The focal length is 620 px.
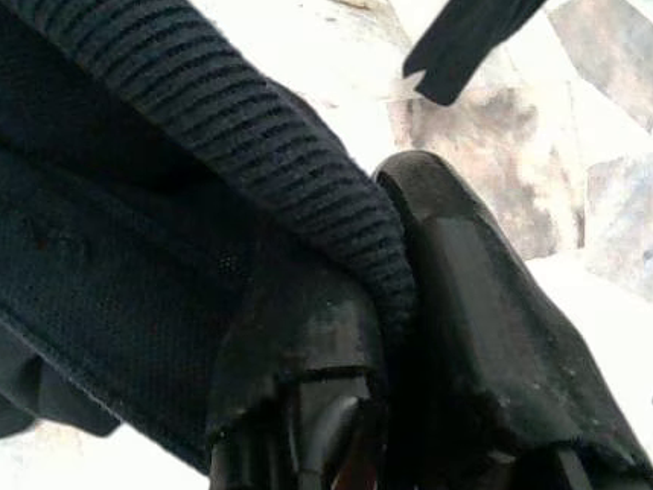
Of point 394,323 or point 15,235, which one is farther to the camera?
point 15,235

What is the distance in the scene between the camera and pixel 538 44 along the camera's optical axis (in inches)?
45.34

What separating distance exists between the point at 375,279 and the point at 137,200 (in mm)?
51

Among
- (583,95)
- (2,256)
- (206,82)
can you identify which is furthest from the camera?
(583,95)

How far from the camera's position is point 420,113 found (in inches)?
39.90

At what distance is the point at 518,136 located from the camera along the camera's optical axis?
1049 millimetres

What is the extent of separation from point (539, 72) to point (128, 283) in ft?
3.787

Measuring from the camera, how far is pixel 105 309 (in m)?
0.088

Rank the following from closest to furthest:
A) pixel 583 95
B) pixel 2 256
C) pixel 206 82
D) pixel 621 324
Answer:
pixel 206 82 → pixel 2 256 → pixel 621 324 → pixel 583 95

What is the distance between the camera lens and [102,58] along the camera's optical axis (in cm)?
5.8

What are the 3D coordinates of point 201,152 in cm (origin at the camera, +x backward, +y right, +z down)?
(-6.0, -1.2, -0.9)

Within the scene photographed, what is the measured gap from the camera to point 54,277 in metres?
0.090

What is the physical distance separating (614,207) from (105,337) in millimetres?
1081

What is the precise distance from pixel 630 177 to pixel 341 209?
1.144 m

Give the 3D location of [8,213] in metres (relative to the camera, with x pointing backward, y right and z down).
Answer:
(-0.093, -0.050, -0.005)

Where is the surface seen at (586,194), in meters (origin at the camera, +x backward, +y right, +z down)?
(-1.038, 0.422, -0.085)

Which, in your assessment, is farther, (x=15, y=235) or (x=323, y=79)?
(x=323, y=79)

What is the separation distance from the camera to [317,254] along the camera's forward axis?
0.063 meters

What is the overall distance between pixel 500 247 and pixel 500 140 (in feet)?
3.337

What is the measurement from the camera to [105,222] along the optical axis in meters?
0.095

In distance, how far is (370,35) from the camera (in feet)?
3.462

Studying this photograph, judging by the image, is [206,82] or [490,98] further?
[490,98]

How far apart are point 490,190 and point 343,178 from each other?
0.965 meters
